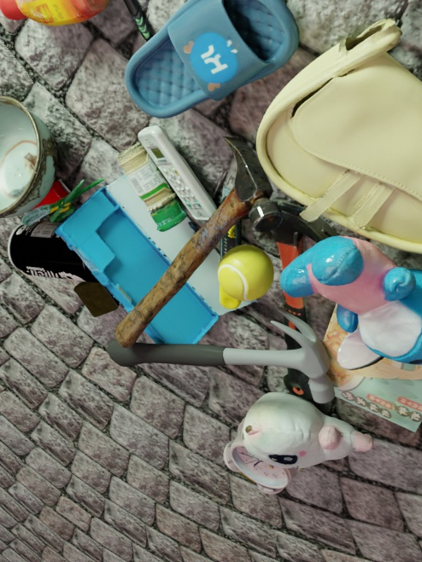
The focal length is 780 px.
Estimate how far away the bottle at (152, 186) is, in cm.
95.9
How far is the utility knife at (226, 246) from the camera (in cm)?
96.6
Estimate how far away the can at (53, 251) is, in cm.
111.2
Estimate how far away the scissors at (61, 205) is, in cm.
104.0
